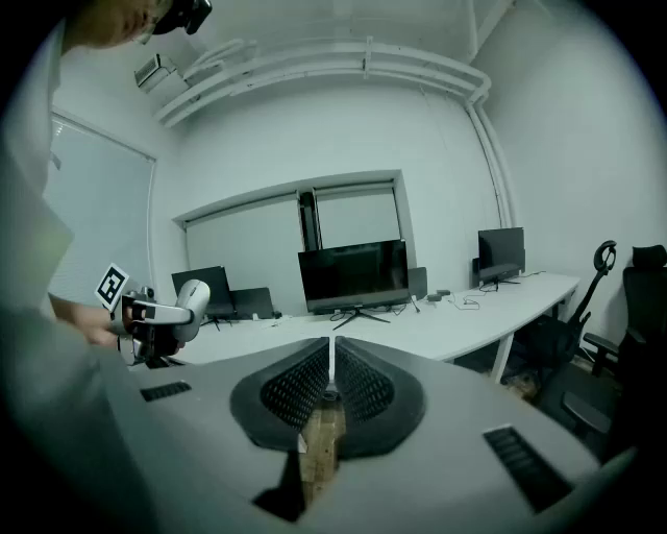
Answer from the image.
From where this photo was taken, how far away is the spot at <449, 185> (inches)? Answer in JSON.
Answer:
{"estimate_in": 42.2}
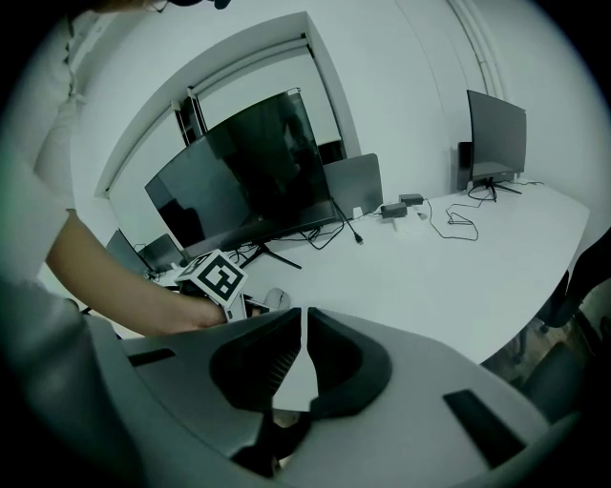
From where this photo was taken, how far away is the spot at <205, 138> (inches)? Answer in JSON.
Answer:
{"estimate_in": 11.3}
